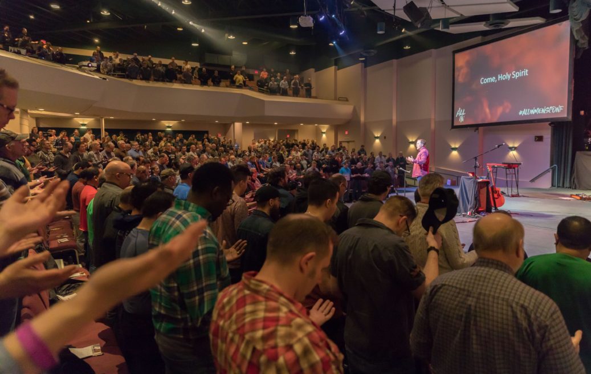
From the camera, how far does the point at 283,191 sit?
13.4 feet

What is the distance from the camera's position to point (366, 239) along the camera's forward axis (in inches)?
76.4

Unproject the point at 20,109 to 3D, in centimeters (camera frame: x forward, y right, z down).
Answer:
(1344, -999, -280)

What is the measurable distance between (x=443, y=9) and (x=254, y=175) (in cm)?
803

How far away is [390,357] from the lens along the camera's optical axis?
189 centimetres

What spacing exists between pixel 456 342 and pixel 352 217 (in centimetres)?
192

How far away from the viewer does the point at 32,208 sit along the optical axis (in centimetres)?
101

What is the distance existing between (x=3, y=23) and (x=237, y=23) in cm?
1016

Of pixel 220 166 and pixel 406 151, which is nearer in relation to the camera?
pixel 220 166

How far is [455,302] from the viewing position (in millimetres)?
1462

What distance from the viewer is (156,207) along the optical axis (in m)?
2.18

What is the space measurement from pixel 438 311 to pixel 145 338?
162 centimetres

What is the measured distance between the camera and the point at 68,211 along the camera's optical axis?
1440 millimetres

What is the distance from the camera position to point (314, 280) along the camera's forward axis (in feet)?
3.77

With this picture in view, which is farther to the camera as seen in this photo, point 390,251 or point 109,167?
point 109,167

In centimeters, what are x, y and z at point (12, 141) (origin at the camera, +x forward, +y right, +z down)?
(306, -234, -38)

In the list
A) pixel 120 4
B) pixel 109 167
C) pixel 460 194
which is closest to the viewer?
pixel 109 167

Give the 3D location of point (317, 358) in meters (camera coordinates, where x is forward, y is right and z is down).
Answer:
(0.88, 0.05, 0.41)

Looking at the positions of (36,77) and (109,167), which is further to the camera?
(36,77)

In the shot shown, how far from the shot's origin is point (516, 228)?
149 centimetres

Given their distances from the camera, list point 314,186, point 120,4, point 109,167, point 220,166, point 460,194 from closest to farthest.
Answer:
point 220,166 < point 314,186 < point 109,167 < point 460,194 < point 120,4

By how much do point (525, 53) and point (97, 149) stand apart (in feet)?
41.8

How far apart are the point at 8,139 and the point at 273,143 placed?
60.7ft
